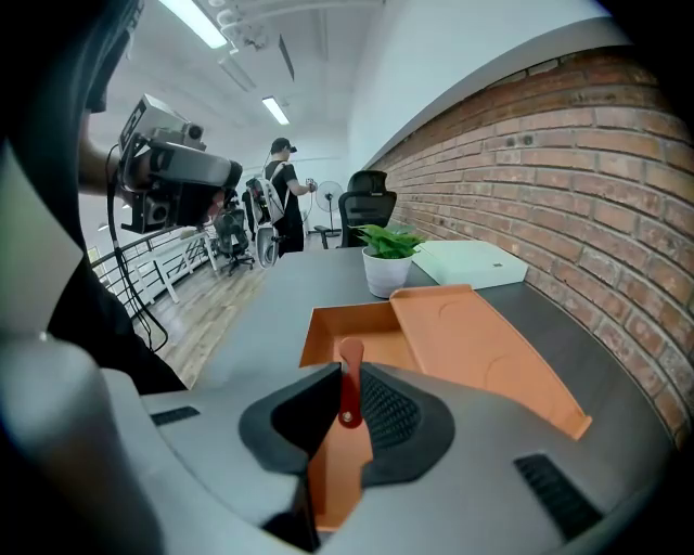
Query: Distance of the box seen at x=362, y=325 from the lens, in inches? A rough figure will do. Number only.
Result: 10
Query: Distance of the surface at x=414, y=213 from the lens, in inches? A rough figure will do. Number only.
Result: 44
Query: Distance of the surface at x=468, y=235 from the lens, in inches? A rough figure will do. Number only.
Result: 25
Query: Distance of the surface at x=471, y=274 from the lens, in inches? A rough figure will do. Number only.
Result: 13
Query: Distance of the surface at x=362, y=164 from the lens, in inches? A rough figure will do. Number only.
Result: 84
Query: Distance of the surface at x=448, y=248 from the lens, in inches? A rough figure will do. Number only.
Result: 18
